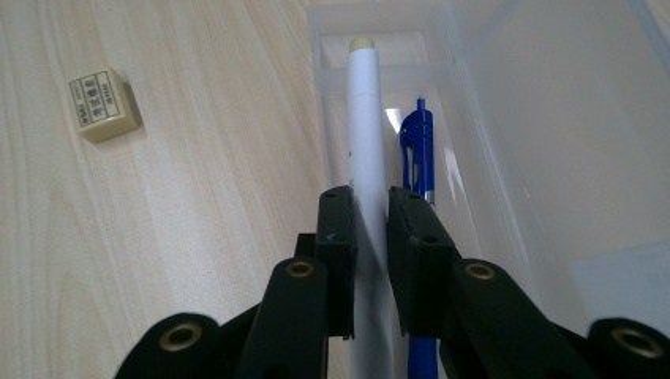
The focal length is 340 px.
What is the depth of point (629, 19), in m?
0.102
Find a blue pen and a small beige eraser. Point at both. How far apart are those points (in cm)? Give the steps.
Blue pen: at (417, 123), depth ≈ 16.9 cm
Small beige eraser: at (101, 103), depth ≈ 16.2 cm
Difference in the image plane ≈ 15.2 cm
Depth difference = 16.9 - 16.2 = 0.7 cm
Straight-line distance = sqrt(difference in the image plane^2 + depth difference^2) = sqrt(15.2^2 + 0.7^2) = 15.2 cm
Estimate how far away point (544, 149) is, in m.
0.132
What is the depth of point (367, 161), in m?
0.095
